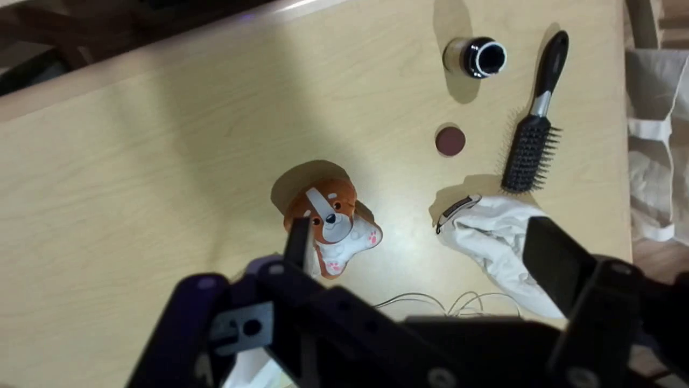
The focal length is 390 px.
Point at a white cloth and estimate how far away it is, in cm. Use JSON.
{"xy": [656, 66], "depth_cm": 59.8}
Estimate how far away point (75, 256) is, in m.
0.54
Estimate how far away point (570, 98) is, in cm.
57.8
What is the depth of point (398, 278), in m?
0.64
